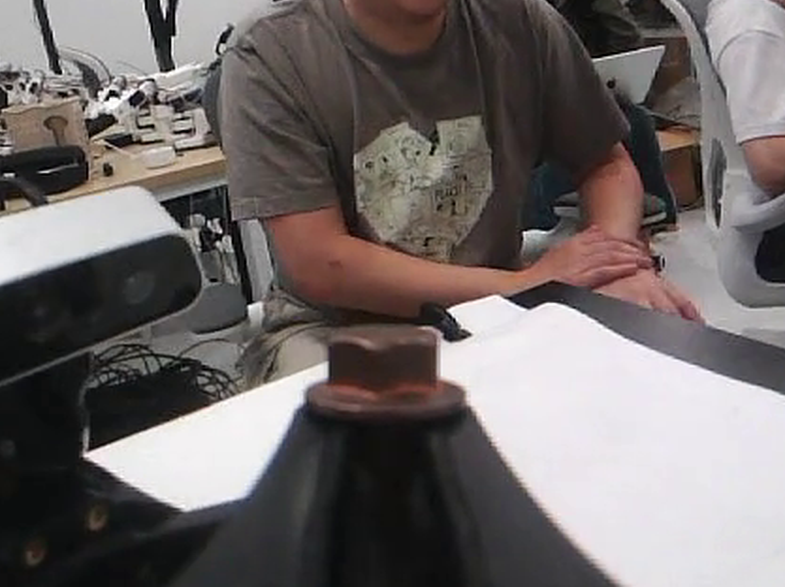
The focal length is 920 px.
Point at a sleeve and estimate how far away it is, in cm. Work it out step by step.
Position in the image: (277, 153)
Edges: (261, 51), (286, 212)
Size in the image = sqrt((286 - 261)^2 + (212 - 51)^2) = 163 px
True size ≈ 19.5 cm
Depth = focal length * true size / size in the image = 920 * 19.5 / 163 = 110.1 cm
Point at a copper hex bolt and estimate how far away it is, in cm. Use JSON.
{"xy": [386, 379], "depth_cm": 11.0}
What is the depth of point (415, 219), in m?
1.133
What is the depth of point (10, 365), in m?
0.182
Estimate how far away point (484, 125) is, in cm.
114.6
